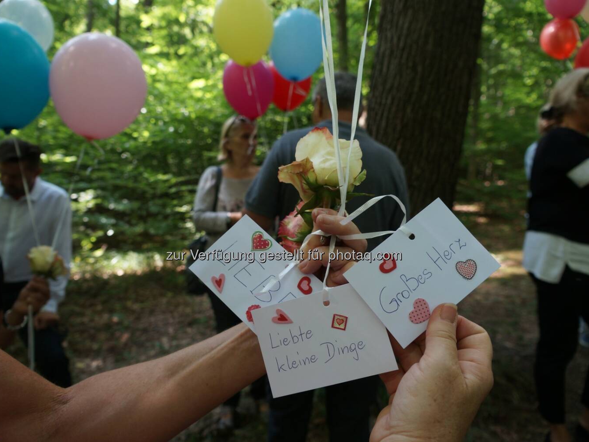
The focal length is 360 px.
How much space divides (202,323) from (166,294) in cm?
109

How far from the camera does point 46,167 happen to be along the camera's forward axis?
450cm

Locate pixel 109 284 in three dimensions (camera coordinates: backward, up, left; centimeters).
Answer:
(-502, -88, 257)

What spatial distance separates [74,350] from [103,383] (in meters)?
3.27

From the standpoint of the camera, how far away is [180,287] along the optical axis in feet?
16.6

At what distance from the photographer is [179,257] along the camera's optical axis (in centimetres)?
103

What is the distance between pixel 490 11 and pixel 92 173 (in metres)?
7.15

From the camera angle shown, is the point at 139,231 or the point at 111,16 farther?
the point at 111,16

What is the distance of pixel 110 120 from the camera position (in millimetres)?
2252

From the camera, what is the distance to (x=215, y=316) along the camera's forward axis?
99.8 inches

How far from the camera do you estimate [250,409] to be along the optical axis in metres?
2.69

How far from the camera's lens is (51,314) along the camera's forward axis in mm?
2268

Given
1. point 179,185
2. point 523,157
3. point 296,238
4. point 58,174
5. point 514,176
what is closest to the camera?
point 296,238

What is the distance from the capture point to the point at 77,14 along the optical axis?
7.68 m

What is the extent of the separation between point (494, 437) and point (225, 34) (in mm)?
3128

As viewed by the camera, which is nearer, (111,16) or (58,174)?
(58,174)

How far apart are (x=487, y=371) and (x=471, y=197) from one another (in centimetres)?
903

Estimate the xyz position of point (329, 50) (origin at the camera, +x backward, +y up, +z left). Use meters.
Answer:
(-0.71, 0.33, -0.07)

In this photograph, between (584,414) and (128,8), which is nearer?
(584,414)

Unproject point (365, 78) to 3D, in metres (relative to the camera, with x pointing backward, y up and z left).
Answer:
(-5.20, 2.03, -1.01)

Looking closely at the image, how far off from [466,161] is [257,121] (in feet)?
23.2

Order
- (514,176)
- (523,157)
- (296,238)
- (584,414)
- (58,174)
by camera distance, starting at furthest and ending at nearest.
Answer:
(523,157) → (514,176) → (58,174) → (584,414) → (296,238)

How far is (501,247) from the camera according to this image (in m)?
6.99
